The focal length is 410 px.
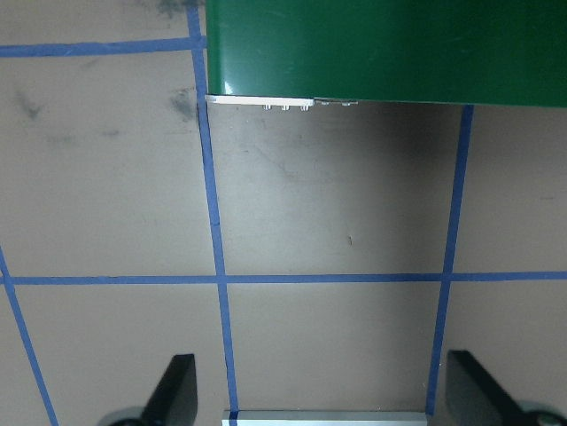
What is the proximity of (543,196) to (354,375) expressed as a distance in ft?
0.932

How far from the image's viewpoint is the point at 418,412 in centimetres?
50.4

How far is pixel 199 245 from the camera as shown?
432mm

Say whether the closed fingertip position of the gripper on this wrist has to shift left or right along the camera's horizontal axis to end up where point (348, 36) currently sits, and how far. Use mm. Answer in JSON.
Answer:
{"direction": "right", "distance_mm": 31}

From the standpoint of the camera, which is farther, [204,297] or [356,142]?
[204,297]

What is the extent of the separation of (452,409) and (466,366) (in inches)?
0.83

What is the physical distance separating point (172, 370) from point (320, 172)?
28.9 centimetres

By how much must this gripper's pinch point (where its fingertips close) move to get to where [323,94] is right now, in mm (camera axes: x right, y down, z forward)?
(15, -144, 139)

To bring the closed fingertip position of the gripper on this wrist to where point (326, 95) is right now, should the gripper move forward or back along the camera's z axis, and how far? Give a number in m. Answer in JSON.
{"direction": "forward", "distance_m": 0.139}

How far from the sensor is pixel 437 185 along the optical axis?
39.8cm

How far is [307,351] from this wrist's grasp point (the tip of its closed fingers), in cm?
33.4

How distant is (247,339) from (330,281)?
0.122m

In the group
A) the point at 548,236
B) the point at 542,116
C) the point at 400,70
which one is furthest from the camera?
the point at 548,236

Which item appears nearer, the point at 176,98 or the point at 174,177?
the point at 176,98

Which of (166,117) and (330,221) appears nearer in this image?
(166,117)

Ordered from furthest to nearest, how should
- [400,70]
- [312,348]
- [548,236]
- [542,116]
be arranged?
[312,348] → [548,236] → [542,116] → [400,70]

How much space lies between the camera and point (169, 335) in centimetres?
47.6

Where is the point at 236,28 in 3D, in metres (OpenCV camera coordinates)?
(-0.036, -0.129, 0.288)

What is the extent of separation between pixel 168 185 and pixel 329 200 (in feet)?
0.526

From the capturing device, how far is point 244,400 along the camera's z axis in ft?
1.669

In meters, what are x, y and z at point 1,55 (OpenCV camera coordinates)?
(-0.259, -0.142, 0.369)

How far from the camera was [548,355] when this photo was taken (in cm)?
46.8

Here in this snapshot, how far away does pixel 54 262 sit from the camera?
446 millimetres

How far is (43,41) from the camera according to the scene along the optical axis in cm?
36.3

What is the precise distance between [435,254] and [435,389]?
0.595 ft

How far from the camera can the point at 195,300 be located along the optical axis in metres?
0.457

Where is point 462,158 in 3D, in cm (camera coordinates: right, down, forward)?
(16.6, -5.1, 38.7)
